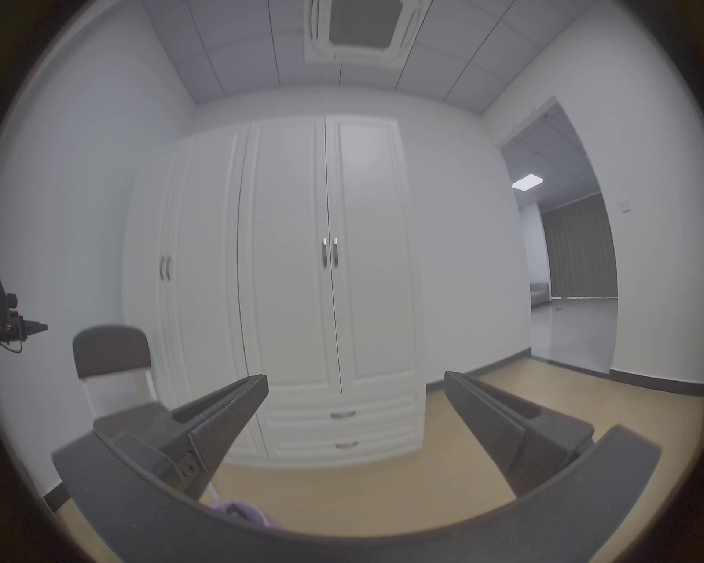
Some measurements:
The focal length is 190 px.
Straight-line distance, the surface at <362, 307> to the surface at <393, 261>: 24cm.
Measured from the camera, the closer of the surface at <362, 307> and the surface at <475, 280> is the surface at <362, 307>.
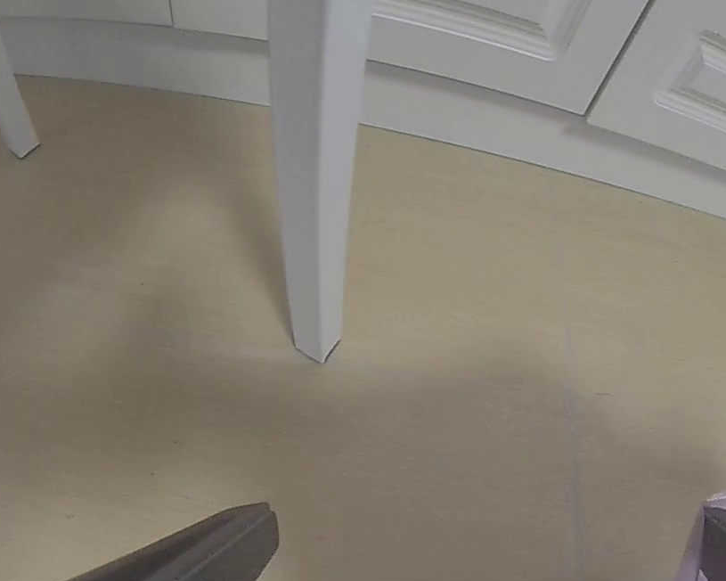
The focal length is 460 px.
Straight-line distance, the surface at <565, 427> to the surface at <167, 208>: 38cm.
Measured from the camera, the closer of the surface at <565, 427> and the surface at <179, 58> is the surface at <565, 427>.
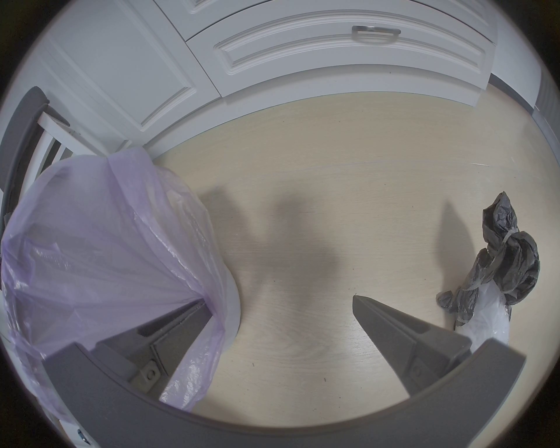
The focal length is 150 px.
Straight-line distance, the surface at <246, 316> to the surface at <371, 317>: 19cm.
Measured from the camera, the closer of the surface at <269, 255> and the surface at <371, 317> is the surface at <371, 317>.
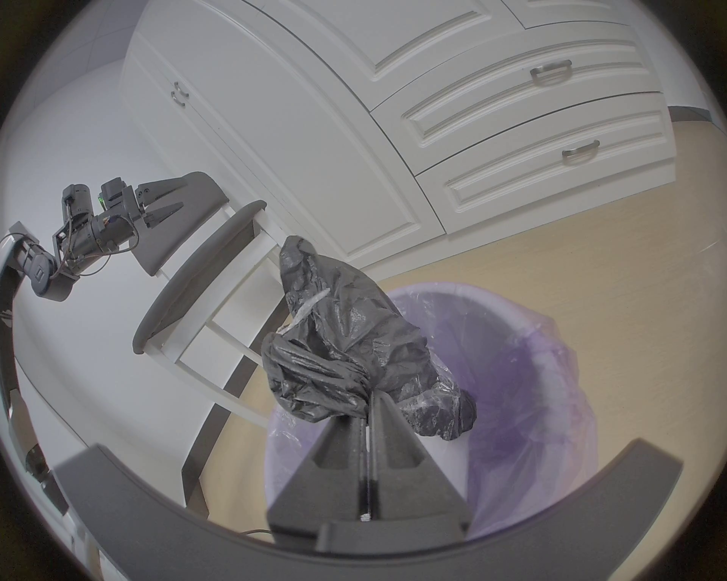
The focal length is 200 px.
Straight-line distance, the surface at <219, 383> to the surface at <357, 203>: 102cm.
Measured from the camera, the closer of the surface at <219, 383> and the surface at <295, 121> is the surface at <295, 121>.
